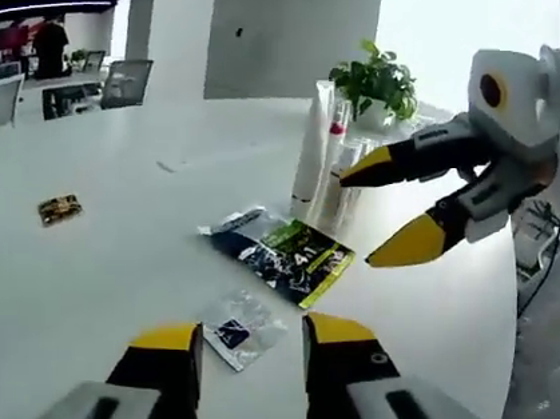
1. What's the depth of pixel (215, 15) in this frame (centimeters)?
312.9
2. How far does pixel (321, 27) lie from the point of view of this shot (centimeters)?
243.0
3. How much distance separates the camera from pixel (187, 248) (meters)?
0.302
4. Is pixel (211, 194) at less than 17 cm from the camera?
nope
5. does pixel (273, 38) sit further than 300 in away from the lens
nope
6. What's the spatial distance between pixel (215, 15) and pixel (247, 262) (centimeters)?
399.8
